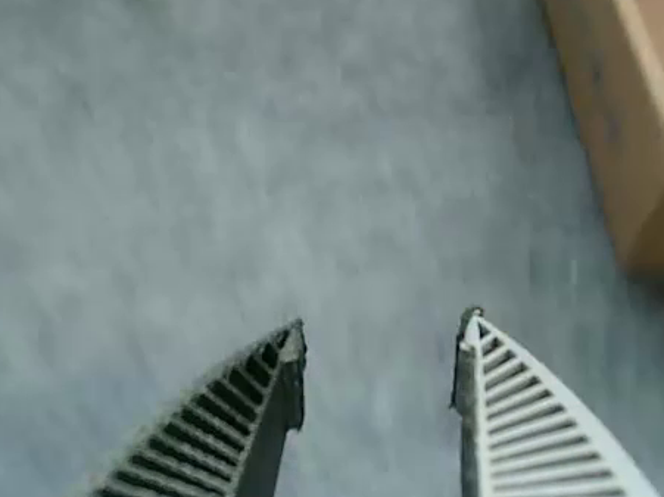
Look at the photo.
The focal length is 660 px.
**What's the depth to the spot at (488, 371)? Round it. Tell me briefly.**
Around 4 inches.

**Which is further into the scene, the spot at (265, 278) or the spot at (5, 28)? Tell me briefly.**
The farther one is the spot at (5, 28).

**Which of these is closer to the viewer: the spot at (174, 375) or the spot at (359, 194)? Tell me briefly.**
That's the spot at (174, 375).

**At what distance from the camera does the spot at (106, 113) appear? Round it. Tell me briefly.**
11 inches from the camera.

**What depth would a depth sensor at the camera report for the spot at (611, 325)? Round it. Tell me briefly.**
It's 8 inches away.

